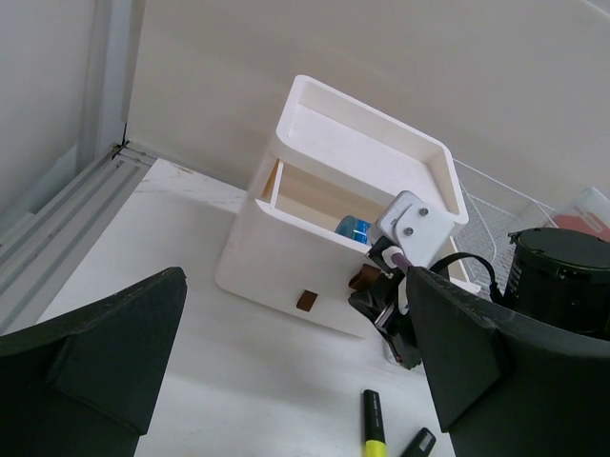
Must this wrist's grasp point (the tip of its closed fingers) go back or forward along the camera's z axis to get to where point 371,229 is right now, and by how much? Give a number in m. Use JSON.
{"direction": "forward", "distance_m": 0.112}

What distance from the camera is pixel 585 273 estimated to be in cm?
20.4

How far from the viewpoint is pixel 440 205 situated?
1.645 ft

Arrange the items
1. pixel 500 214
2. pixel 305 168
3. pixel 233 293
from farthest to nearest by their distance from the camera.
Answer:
pixel 500 214 > pixel 233 293 > pixel 305 168

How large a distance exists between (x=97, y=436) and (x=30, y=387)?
0.030 metres

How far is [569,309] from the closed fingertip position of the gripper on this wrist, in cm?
17.1

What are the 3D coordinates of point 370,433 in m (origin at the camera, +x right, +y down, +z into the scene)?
(0.080, 0.254, 0.471)

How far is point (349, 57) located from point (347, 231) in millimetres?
371

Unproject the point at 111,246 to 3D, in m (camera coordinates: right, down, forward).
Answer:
(-0.278, 0.017, 0.527)

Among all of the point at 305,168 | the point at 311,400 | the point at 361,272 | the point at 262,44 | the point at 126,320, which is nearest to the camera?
the point at 126,320

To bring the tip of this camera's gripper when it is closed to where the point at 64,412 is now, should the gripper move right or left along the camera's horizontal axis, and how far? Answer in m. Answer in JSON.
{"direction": "left", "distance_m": 0.045}

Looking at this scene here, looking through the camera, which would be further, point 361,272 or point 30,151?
point 30,151

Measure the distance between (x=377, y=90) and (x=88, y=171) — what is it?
532mm

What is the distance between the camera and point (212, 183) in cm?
73.9

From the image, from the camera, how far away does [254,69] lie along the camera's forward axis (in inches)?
25.71

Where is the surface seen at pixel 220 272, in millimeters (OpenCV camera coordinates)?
(-127, 57, 545)

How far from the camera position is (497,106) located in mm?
669

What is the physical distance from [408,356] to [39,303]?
1.377ft

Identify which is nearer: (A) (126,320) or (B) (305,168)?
(A) (126,320)

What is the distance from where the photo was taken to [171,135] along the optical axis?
739mm

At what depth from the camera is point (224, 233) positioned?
64.9cm

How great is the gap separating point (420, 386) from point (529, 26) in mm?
599

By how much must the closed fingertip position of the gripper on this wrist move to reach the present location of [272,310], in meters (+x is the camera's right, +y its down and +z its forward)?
(-0.048, 0.101, 0.417)

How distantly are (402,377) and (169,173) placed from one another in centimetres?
54.7

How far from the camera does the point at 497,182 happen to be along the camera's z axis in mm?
718

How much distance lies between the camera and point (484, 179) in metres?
0.719

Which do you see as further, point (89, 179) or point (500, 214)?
point (500, 214)
